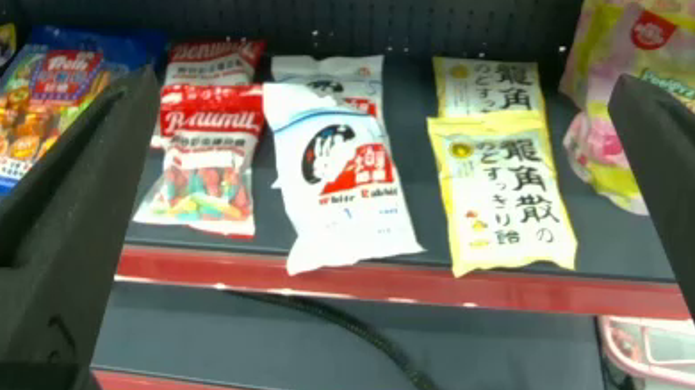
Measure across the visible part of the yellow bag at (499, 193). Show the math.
True size ≈ 12.3 cm
Endpoints: (445, 203), (557, 183)
Size in pixels = √((557 - 445)² + (203 - 183)²) = 114 px
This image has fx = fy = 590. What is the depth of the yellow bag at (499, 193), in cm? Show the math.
Distance = focal length × true size / size in pixels = 590 × 12.3 / 114 = 63.7 cm
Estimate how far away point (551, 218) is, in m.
0.603
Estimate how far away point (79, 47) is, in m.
0.738
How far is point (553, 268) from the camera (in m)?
0.587
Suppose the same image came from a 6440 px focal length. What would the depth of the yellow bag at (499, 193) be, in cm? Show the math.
Distance = focal length × true size / size in pixels = 6440 × 12.3 / 114 = 694.8 cm
